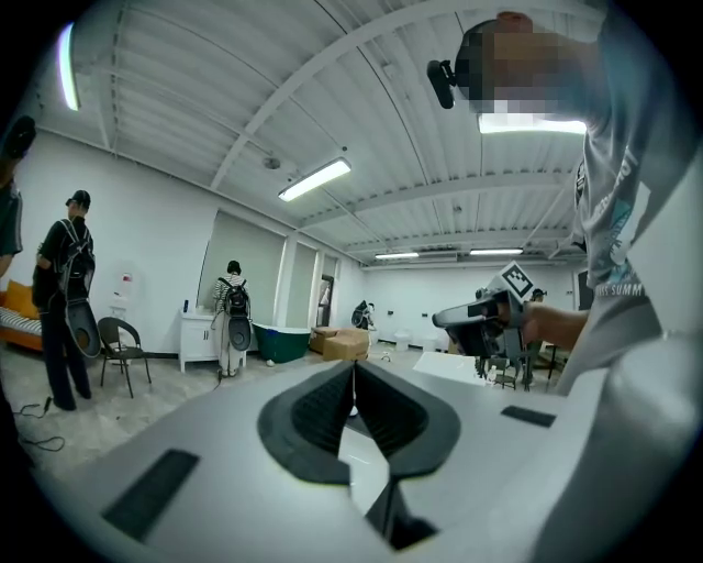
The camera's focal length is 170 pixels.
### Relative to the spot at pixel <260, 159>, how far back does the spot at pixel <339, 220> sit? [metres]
1.56 meters

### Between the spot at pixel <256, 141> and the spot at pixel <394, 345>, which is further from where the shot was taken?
The spot at pixel <394, 345>

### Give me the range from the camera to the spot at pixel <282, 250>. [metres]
3.32 meters

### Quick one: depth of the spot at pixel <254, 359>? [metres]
2.37 meters

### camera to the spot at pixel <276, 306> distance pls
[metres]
3.12 meters

